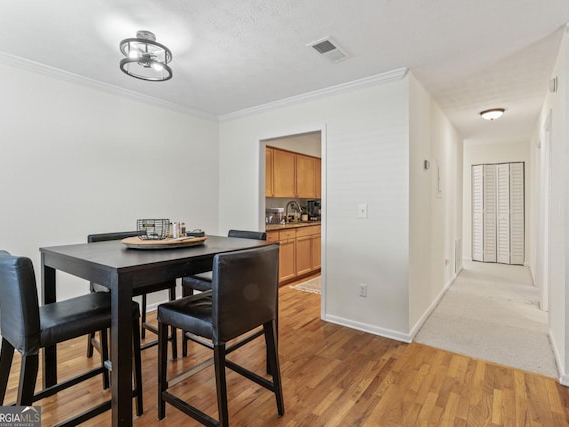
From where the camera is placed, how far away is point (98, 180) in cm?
315

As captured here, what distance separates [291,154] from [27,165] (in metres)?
3.37

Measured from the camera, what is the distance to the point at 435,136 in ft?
11.7

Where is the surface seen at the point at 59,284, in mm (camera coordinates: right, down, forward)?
(-2061, 652, 2948)

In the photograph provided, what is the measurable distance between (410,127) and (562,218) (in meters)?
1.31

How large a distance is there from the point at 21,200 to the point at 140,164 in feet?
3.58

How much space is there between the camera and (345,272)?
123 inches

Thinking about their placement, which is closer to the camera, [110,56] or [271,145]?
[110,56]

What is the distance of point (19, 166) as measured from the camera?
2666 millimetres

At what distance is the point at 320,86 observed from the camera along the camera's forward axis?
10.2 ft

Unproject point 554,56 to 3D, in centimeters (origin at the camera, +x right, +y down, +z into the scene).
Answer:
(216, -126, 239)

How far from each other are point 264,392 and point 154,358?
3.33 feet

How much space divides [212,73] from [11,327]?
2.33 m

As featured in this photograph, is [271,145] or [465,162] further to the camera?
[465,162]

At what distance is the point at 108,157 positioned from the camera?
322 centimetres

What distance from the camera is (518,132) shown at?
16.6 ft

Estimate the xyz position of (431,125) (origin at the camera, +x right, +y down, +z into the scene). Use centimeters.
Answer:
(163, -97, 336)

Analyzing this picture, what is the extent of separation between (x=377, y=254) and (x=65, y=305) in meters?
2.38

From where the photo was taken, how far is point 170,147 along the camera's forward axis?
3748 mm

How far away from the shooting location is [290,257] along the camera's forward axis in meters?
4.67

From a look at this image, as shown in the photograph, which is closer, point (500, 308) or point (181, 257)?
point (181, 257)

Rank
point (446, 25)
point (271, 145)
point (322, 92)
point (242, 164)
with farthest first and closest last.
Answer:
point (271, 145)
point (242, 164)
point (322, 92)
point (446, 25)

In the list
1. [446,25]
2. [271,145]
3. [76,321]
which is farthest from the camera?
[271,145]
